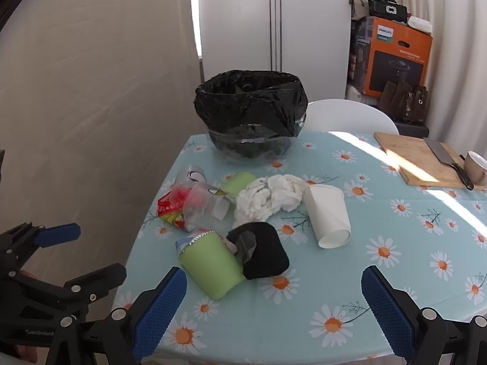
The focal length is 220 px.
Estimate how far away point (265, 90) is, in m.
0.356
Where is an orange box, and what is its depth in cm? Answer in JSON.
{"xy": [390, 50], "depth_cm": 85.7}
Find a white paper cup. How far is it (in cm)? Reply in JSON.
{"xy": [323, 200], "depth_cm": 33.2}
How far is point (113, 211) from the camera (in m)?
0.520
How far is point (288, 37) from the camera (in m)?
1.065
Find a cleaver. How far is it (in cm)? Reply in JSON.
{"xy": [437, 148], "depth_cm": 56.0}
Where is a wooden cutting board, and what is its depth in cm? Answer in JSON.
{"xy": [419, 165], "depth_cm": 48.6}
